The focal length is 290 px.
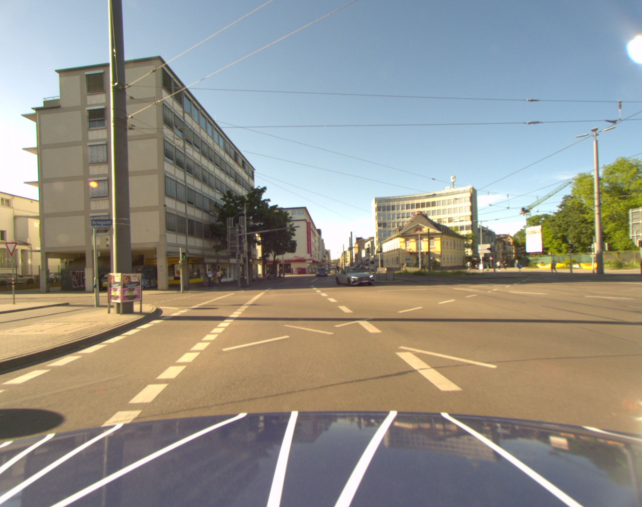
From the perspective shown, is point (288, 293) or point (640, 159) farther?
point (640, 159)

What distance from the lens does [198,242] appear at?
96.0 feet

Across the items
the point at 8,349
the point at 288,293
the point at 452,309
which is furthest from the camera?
the point at 288,293

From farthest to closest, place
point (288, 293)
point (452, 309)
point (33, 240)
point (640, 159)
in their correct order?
point (640, 159) > point (33, 240) > point (288, 293) > point (452, 309)

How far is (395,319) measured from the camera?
8.88 metres

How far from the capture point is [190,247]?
27482 millimetres

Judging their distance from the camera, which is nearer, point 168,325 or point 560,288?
point 168,325

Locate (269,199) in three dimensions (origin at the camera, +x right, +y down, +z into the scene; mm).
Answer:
(-6084, -6184, 33506)

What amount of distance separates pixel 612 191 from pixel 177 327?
285 ft

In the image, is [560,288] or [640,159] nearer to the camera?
[560,288]

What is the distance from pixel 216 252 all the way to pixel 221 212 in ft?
16.1

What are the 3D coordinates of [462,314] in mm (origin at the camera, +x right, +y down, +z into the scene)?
(4416, 1961, 9608)

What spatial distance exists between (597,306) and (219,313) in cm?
1324

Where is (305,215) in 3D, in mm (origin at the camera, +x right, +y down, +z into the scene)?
(-4336, -9429, 73790)

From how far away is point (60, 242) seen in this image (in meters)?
23.8

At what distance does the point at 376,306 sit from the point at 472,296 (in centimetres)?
654

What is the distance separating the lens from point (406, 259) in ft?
250

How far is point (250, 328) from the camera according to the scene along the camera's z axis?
7610 millimetres

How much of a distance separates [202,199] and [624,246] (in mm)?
80943

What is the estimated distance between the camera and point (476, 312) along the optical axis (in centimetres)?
1009

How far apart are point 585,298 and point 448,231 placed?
239ft

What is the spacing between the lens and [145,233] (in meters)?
23.4

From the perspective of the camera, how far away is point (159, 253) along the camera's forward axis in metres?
23.2
